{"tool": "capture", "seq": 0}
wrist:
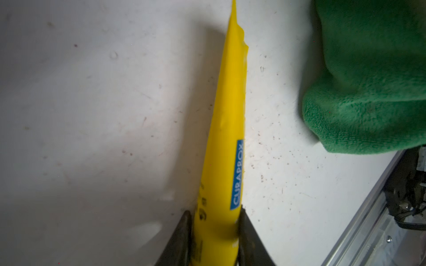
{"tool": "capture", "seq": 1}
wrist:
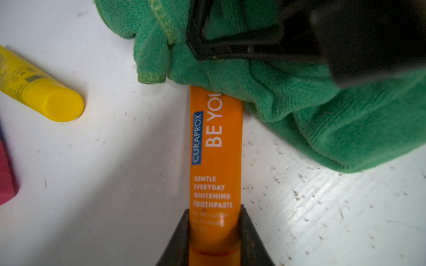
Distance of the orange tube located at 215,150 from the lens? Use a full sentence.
From the lens, the orange tube located at 215,150 is about 8.9 cm away.

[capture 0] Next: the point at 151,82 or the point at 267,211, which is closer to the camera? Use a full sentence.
Between the point at 151,82 and the point at 267,211, the lens is nearest to the point at 151,82.

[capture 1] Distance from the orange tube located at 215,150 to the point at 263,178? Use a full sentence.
The estimated distance from the orange tube located at 215,150 to the point at 263,178 is 3.9 cm.

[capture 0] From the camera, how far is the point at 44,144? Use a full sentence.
The point at 44,144 lies at roughly 6.5 cm from the camera.

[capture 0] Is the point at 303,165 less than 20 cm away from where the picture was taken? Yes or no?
Yes

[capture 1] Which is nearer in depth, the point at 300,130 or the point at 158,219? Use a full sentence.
Comparing how far the point at 300,130 and the point at 158,219 are from the camera, the nearer is the point at 300,130.

